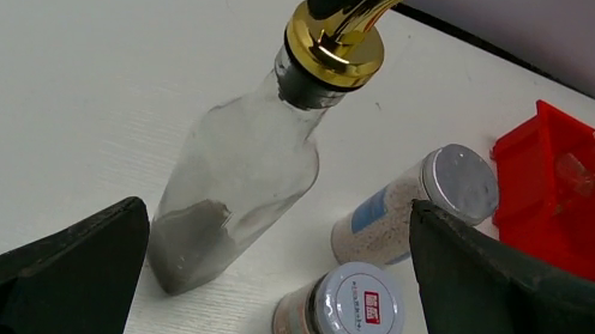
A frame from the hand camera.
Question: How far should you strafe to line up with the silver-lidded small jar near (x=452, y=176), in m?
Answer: 0.112 meters to the right

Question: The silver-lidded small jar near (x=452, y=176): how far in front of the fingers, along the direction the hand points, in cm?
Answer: Approx. 10.9 centimeters

